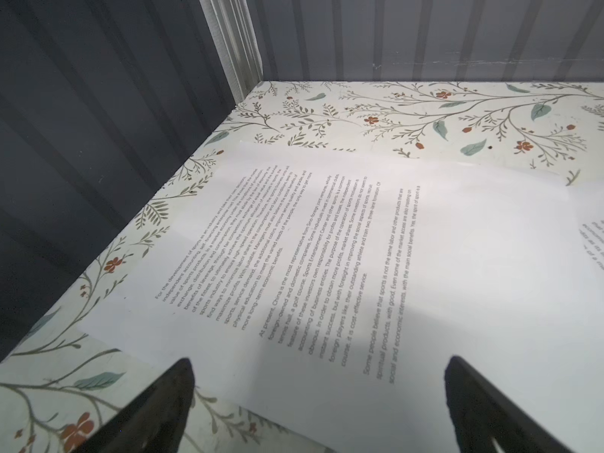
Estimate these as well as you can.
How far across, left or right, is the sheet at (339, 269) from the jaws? right: 16 mm
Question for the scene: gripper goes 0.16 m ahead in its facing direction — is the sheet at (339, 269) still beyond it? no
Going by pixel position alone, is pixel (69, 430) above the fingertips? no
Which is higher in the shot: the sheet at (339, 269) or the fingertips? the sheet at (339, 269)
